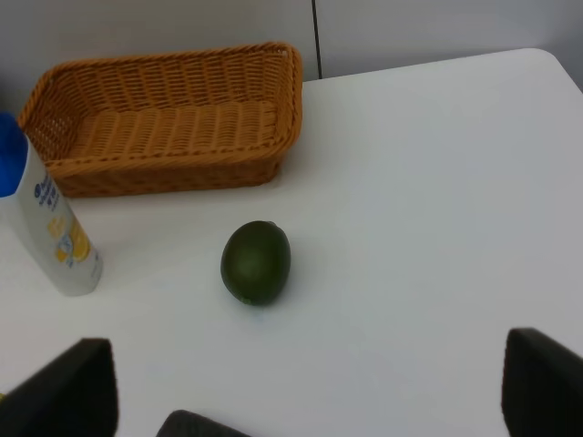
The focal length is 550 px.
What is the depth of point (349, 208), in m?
0.522
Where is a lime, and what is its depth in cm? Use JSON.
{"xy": [257, 262], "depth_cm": 43.0}
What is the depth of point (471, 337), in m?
0.421
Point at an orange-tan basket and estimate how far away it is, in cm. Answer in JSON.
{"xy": [172, 119], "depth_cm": 63.8}
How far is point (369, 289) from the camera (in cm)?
46.0
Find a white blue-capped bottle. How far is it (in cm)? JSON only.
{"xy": [50, 228], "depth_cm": 42.2}
